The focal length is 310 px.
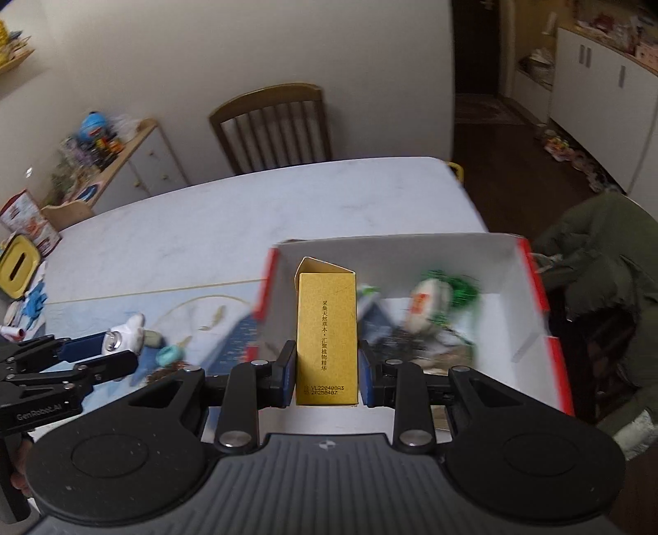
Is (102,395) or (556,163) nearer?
(102,395)

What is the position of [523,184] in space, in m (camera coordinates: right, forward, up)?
(1.197, 1.537, 0.545)

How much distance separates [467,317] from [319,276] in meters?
0.277

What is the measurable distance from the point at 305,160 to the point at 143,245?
82.1cm

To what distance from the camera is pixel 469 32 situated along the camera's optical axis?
6.034 feet

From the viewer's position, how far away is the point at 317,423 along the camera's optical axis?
308 millimetres

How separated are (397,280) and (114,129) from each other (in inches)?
52.01

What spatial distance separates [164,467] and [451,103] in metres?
1.417

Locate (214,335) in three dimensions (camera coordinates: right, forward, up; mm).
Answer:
(-155, 404, -85)

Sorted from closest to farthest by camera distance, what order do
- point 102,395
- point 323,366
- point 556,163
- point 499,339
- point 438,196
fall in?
point 323,366 → point 499,339 → point 102,395 → point 438,196 → point 556,163

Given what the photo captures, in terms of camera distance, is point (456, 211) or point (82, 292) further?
point (82, 292)

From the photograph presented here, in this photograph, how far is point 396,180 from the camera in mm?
538

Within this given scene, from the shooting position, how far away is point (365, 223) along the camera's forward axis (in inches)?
18.97

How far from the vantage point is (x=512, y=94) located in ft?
6.971

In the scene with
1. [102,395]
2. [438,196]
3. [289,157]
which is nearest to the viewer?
[102,395]

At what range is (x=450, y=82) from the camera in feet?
3.333

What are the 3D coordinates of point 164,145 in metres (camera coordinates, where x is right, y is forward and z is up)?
(-0.727, 1.161, 0.579)

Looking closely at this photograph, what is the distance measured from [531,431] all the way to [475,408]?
1.7cm

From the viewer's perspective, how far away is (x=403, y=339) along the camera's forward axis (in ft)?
1.060

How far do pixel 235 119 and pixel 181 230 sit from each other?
70.6 centimetres

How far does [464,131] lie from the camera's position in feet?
6.474

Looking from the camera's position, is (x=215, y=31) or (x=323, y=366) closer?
(x=323, y=366)

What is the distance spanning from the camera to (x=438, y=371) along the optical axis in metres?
0.283
